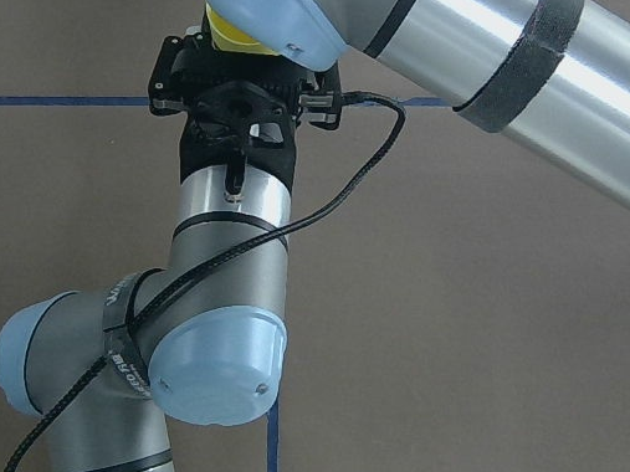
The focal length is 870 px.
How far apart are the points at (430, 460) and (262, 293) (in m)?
0.345
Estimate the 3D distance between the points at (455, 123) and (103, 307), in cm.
48.0
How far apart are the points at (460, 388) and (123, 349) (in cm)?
38.5
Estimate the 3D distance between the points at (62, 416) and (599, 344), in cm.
51.2
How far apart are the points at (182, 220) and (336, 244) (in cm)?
32.0
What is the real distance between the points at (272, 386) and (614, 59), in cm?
25.5
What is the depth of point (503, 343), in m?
0.815
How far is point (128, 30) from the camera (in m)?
0.930
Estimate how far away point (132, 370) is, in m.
0.520
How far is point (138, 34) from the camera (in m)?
0.927
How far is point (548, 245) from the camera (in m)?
0.850
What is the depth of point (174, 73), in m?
0.633
